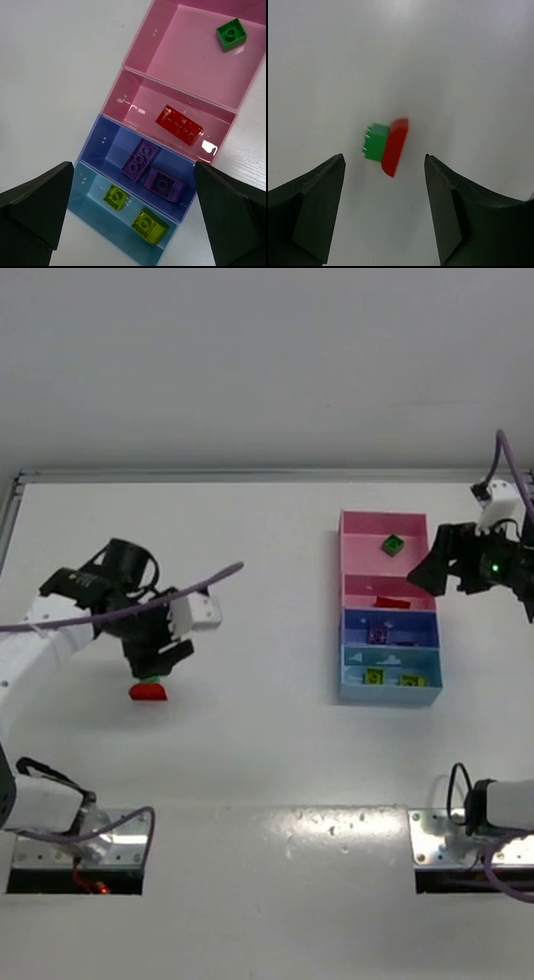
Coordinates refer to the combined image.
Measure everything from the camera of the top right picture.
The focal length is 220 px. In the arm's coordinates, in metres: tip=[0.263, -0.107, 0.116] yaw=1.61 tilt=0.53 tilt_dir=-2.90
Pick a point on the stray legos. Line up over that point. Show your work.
Stray legos: pixel (386, 144)
Going straight down, the gripper lands at: (398, 115)
Offset right in the image ≈ -0.012 m
Offset up in the image ≈ -0.027 m
Image right, in the arm's axes = (cos(yaw), sin(yaw)) = (cos(1.61), sin(1.61)) = (-0.039, 0.999)
Image up, in the arm's axes = (-sin(yaw), cos(yaw)) = (-0.999, -0.039)
Move = offset right × image right + offset up × image up = -0.012 × (-0.039, 0.999) + (-0.027) × (-0.999, -0.039) = (0.027, -0.011) m
Goal = tip + move = (0.263, -0.107) + (0.027, -0.011) = (0.290, -0.118) m
Distance to move = √(0.027² + (-0.011)²) = 0.029 m
Lined up before the move (within 0.02 m)? 0.029 ≥ 0.02, so no
